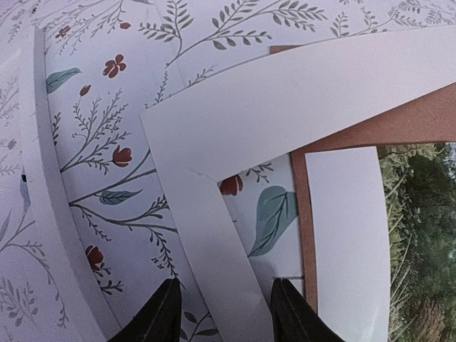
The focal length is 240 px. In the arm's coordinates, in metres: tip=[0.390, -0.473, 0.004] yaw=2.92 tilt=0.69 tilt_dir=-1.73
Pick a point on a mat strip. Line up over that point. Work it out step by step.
Mat strip: at (214, 235)
Going straight down, the gripper lands at: (226, 289)
Offset right in the picture ≈ -0.005 m
Offset up in the picture ≈ 0.024 m
Picture right, in the arm's axes = (cos(yaw), sin(yaw)) = (cos(2.92), sin(2.92)) = (-0.976, 0.220)
Picture up, in the arm's axes = (-sin(yaw), cos(yaw)) = (-0.220, -0.976)
Move = offset right × picture right + offset up × picture up = -0.005 × (-0.976, 0.220) + 0.024 × (-0.220, -0.976) = (0.000, -0.025) m
Target = tip + move = (0.390, -0.473) + (0.000, -0.025) = (0.390, -0.498) m
Distance to move = √(0.000² + (-0.025)²) = 0.025 m
Lined up to begin with (within 0.02 m)? 0.025 ≥ 0.02, so no
